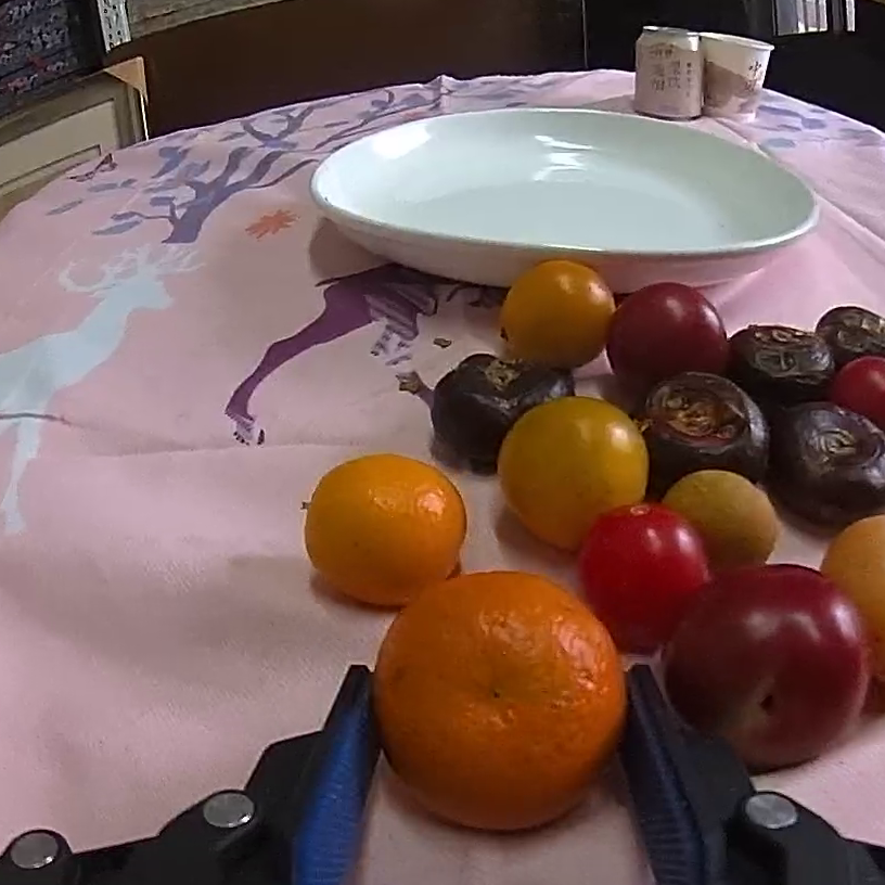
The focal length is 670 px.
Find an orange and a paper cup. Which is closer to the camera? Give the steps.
Orange: at (497, 675), depth ≈ 10.0 cm
Paper cup: at (738, 62), depth ≈ 48.3 cm
Depths: 10.0 < 48.3
Answer: orange
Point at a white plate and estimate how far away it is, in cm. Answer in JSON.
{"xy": [485, 194], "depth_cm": 34.0}
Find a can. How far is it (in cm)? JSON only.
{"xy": [666, 58], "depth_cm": 48.5}
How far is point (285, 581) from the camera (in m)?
0.161
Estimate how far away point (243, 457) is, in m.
0.198
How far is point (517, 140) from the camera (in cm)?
38.5
